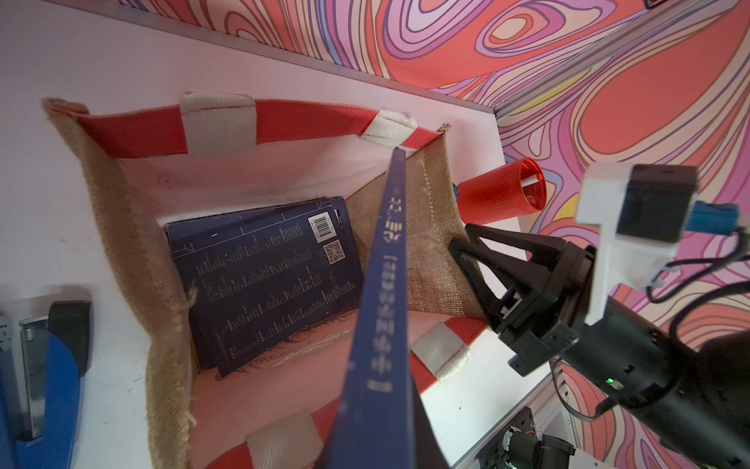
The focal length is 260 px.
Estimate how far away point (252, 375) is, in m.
0.255
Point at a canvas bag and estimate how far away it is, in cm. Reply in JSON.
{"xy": [186, 142], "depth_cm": 14.9}
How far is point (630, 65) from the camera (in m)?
0.588
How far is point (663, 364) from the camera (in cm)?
17.6
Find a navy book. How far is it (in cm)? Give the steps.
Position in the image: (269, 264)
Edges: (196, 299), (358, 259)
Size in the image = √((358 − 196)² + (299 − 259)²) = 167 px
True size ≈ 19.3 cm
Distance from the camera = focal length × true size ÷ size in the image = 260 × 19.3 ÷ 167 = 30.0 cm
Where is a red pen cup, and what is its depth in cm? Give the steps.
Position in the image: (506, 192)
Edges: (495, 169), (507, 218)
Size in the image = √((507 − 495)² + (218 − 169)²) = 50 px
True size ≈ 9.9 cm
Distance from the camera = focal length × true size ÷ size in the image = 260 × 9.9 ÷ 50 = 51.5 cm
